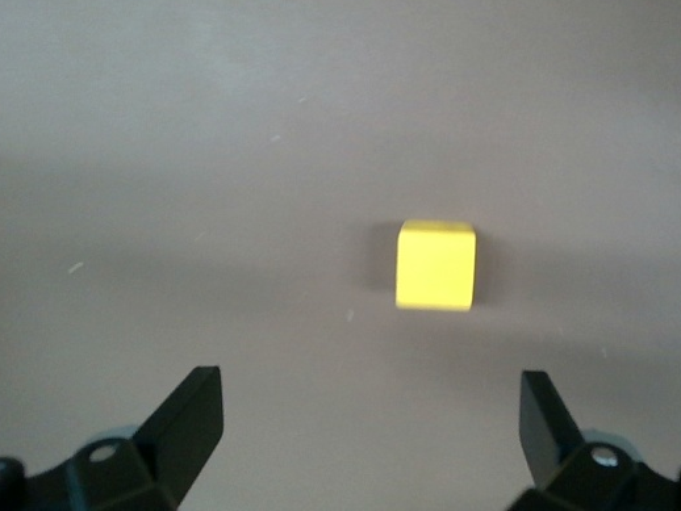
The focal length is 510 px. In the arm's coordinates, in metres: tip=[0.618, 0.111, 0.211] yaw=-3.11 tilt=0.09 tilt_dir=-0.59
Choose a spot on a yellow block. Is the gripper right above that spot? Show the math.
Yellow block: pixel (437, 251)
Spot straight below the gripper: (409, 270)
Offset right in the image ≈ 0.018 m
Offset up in the image ≈ 0.013 m
Image right, in the arm's axes = (cos(yaw), sin(yaw)) = (cos(-3.11), sin(-3.11)) = (-1.000, -0.032)
Image up, in the arm's axes = (-sin(yaw), cos(yaw)) = (0.032, -1.000)
Move = offset right · image right + offset up · image up = 0.018 · (-1.000, -0.032) + 0.013 · (0.032, -1.000) = (-0.018, -0.014) m
New position = tip + move = (0.618, 0.111) + (-0.018, -0.014) = (0.600, 0.097) m
Length of the move = √((-0.018)² + (-0.014)²) = 0.023 m
Lined up (within 0.02 m)? 0.023 ≥ 0.02, so no
